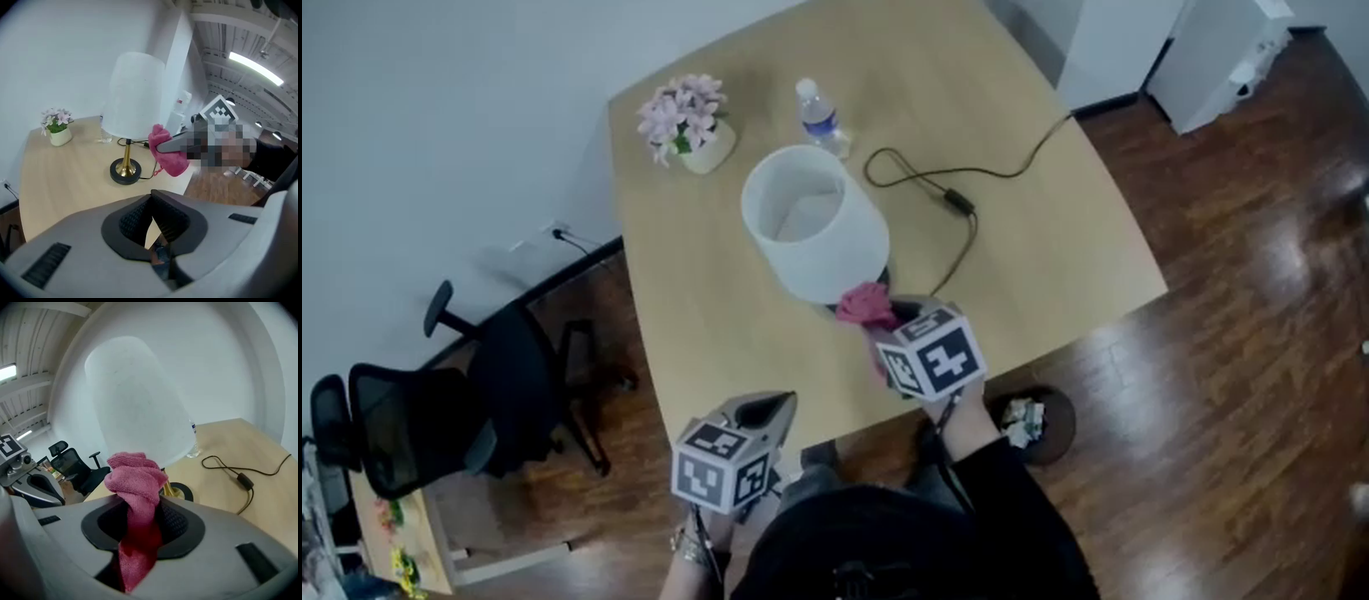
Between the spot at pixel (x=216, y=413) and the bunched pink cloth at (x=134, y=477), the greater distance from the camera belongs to the spot at pixel (x=216, y=413).
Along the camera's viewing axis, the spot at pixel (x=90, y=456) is 1.31 meters out.
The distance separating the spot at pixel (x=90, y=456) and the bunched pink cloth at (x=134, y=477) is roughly 1.58 meters.
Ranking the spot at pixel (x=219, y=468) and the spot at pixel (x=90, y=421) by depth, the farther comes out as the spot at pixel (x=90, y=421).
